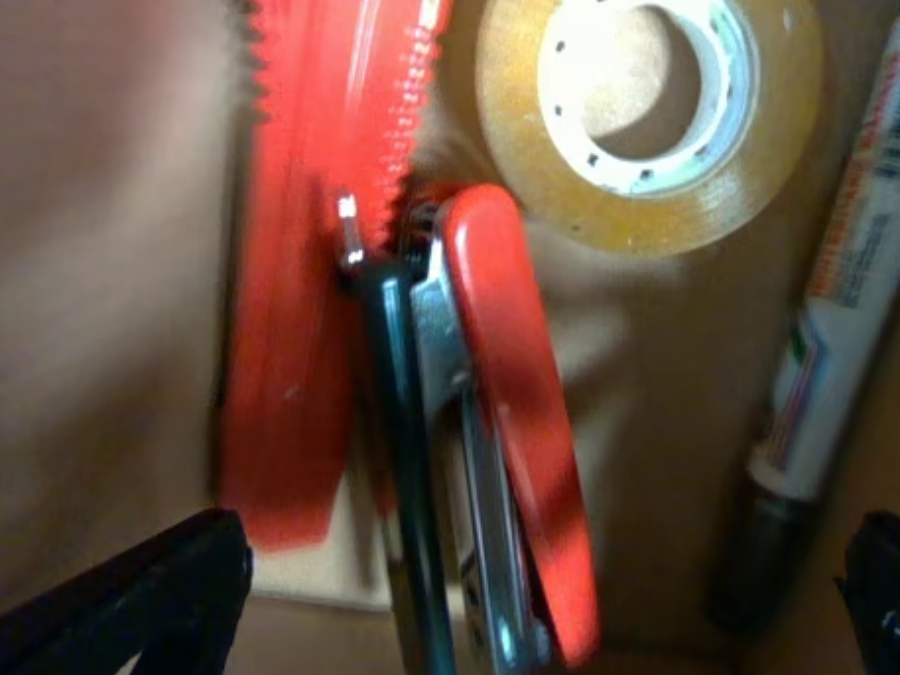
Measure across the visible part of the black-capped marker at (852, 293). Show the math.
Actual size ~ 1.5 cm
Opposite edges: (811, 277), (891, 308)
Apparent size = sqrt((891 - 811)**2 + (308 - 277)**2) = 86 px
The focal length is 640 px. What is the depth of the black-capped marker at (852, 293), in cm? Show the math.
Distance = focal length * actual size / apparent size = 640 * 1.5 / 86 = 11.2 cm
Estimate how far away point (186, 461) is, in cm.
13.8
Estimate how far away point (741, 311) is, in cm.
13.2
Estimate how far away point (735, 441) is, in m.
0.142
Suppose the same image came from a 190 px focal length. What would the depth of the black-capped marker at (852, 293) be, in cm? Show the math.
Distance = focal length * actual size / apparent size = 190 * 1.5 / 86 = 3.3 cm
